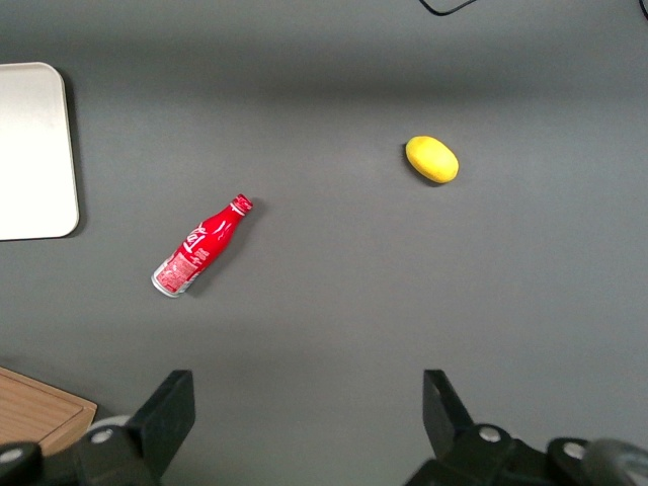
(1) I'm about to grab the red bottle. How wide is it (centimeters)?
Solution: about 4.5 cm
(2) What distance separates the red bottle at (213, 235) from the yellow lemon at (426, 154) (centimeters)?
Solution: about 30.6 cm
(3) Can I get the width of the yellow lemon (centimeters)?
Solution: about 4.7 cm
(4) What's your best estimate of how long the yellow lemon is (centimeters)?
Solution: about 7.8 cm
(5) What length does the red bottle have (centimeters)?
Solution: about 17.7 cm
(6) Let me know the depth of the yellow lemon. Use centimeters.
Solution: about 53.5 cm
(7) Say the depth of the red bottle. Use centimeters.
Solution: about 54.2 cm
